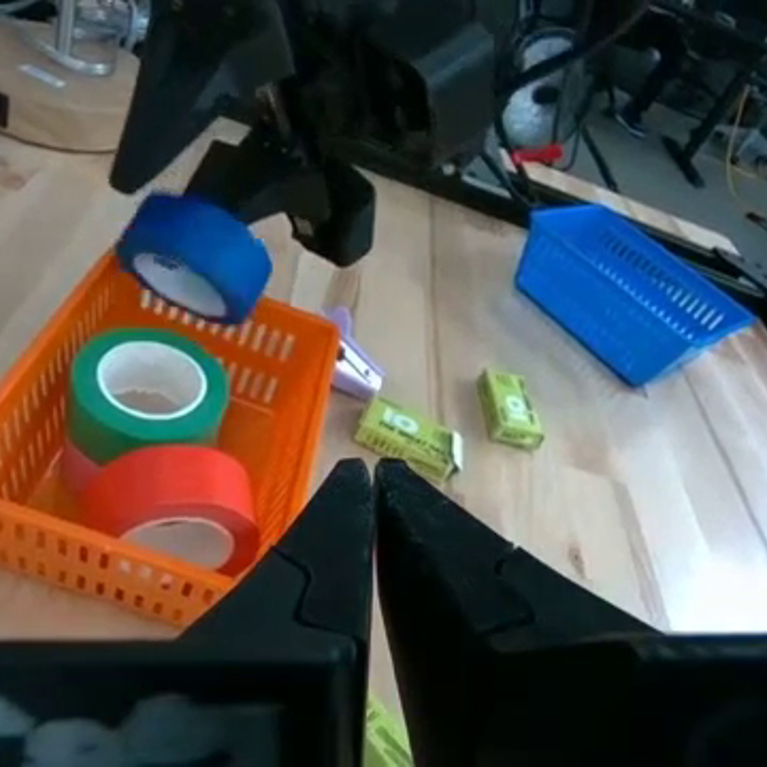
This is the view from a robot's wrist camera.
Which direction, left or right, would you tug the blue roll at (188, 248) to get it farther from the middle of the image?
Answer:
Left
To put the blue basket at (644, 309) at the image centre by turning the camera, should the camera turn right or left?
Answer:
Right
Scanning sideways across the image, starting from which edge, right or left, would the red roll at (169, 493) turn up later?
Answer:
Right
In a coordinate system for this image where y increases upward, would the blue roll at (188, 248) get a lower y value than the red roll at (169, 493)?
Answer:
No
